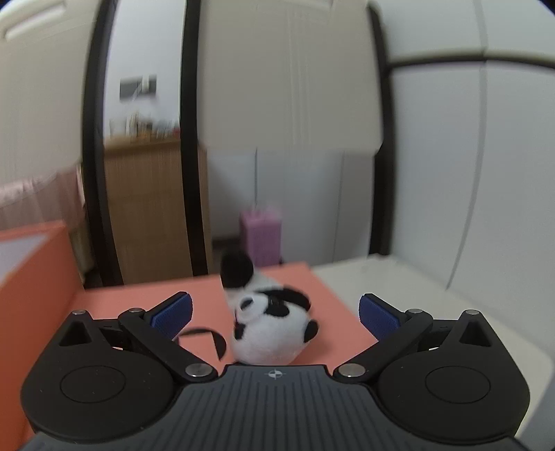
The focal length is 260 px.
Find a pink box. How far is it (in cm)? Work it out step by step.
Pixel: (259, 226)
Edge pixels: (240, 238), (280, 238)
Apparent span = 280 − 240 = 40 px
Actual span ≈ 16.5 cm
Distance = focal length × actual span ÷ apparent span = 260 × 16.5 ÷ 40 = 107.2 cm
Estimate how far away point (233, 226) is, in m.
1.310
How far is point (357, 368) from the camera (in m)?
0.060
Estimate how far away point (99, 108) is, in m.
0.254
